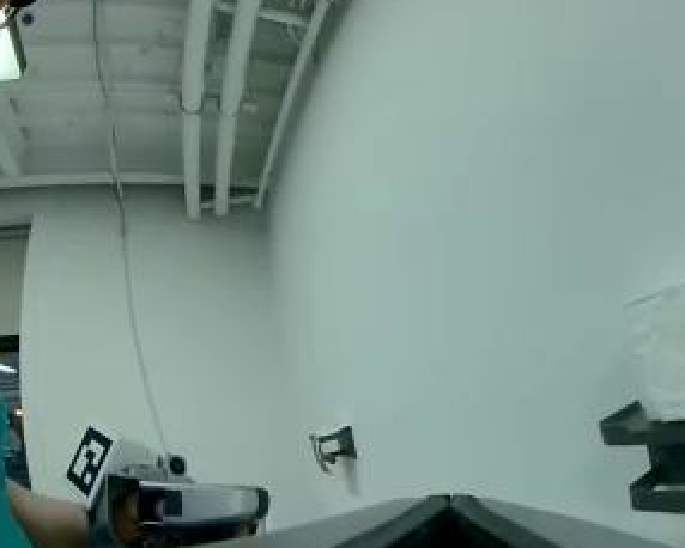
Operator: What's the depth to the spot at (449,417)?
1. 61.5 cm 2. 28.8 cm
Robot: 1
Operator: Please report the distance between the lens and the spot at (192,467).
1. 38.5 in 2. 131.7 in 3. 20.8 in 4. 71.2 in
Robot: 4
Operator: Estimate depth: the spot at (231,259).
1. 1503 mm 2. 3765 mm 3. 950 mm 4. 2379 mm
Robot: 4
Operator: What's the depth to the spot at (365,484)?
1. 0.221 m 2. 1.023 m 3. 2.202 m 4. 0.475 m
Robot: 2
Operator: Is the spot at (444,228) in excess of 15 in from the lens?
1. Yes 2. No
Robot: 1
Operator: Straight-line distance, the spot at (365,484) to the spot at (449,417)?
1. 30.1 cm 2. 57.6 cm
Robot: 2
